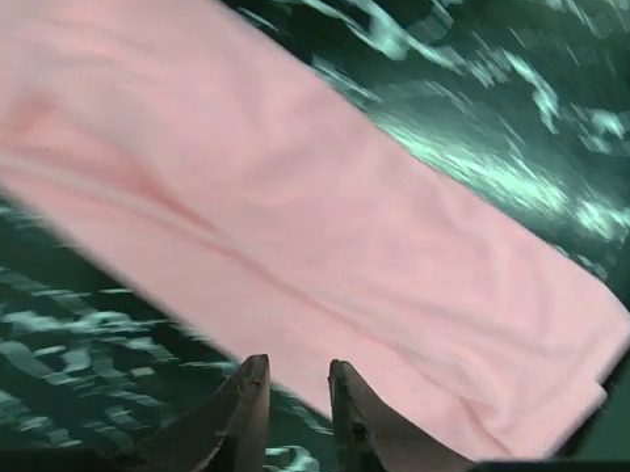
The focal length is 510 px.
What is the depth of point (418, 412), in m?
0.342
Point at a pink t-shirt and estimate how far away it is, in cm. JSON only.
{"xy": [343, 223], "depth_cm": 31.0}
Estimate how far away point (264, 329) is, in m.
0.333
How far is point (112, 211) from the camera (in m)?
0.317
